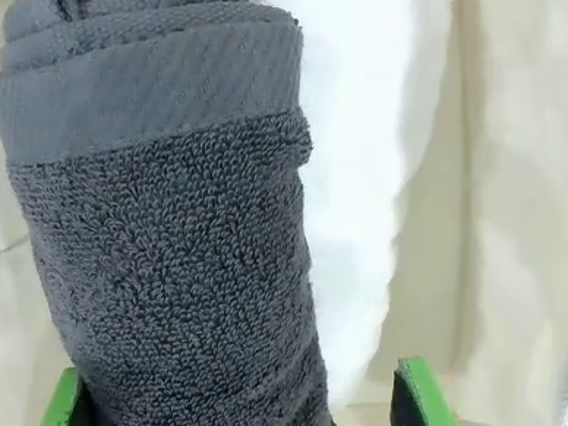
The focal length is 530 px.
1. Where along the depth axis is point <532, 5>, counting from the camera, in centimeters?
Depth: 14.6 centimeters.
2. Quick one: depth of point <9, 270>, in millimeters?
209 millimeters or so.
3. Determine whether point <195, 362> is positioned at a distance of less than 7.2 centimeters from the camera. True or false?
False
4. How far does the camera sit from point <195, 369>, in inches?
Looks like 4.0 inches.
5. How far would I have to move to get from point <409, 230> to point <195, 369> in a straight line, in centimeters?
16.4 centimeters
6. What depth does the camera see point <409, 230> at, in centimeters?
Its depth is about 24.6 centimeters.
